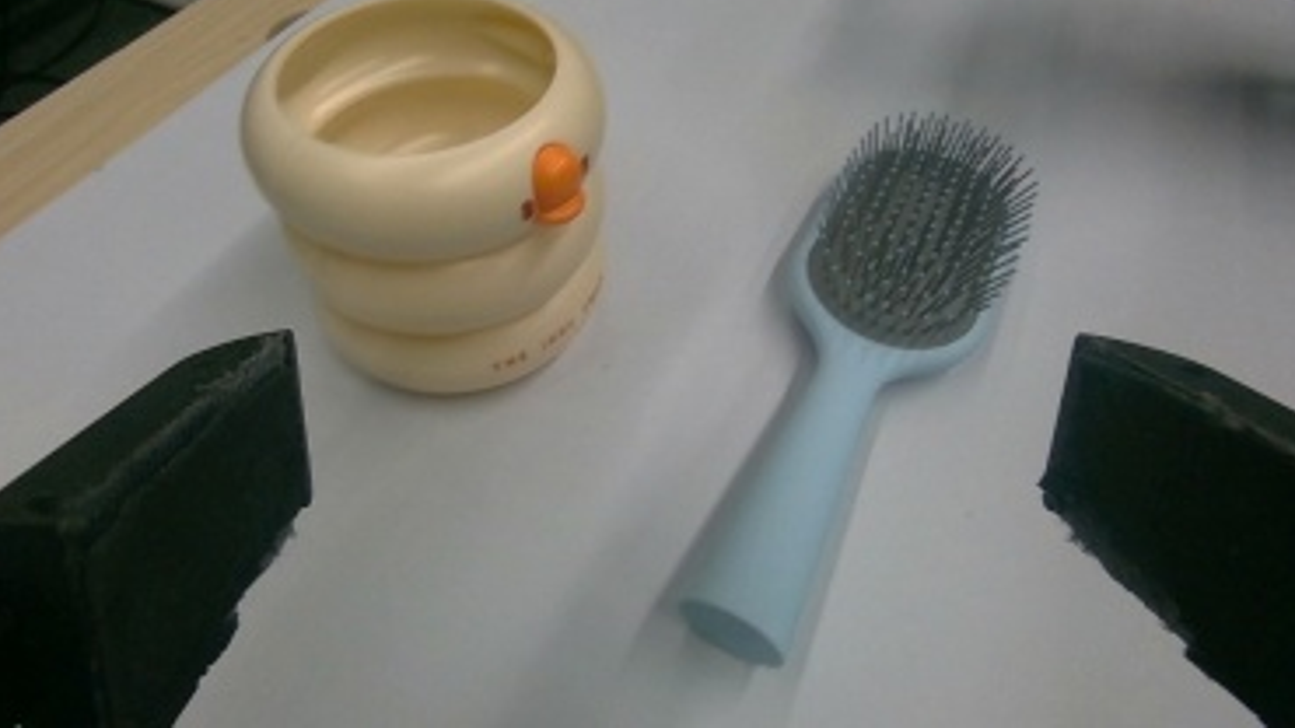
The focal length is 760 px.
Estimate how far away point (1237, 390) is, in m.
0.071
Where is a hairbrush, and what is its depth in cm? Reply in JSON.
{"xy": [915, 236], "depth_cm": 27.0}
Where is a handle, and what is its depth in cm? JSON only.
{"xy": [750, 586], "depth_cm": 19.5}
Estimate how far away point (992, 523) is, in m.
0.236
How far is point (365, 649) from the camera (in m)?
0.211
